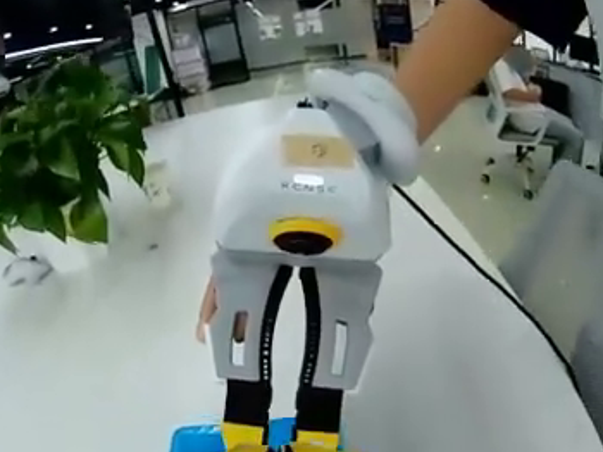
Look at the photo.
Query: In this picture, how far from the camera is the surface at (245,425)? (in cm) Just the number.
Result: 15.2
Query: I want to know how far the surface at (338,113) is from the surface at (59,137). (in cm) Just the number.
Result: 41.0
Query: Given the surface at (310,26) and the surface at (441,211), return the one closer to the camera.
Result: surface at (441,211)
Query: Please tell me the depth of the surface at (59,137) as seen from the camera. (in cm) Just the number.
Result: 38.5
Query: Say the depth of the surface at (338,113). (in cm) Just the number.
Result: 14.4
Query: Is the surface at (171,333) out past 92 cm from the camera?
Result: No
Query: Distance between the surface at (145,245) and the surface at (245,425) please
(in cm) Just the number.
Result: 49.7
